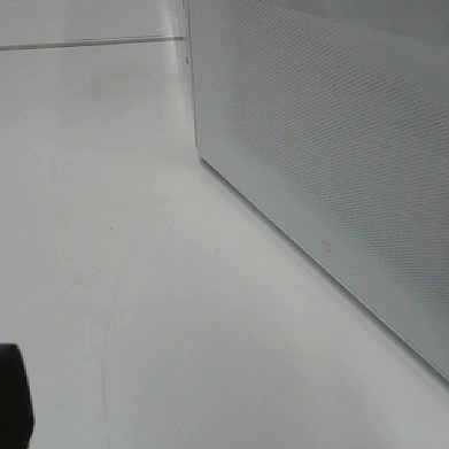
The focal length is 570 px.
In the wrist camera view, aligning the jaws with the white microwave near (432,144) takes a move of 92 millimeters right and 21 millimeters up.
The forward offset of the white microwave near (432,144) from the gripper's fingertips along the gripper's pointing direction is 183 millimeters.
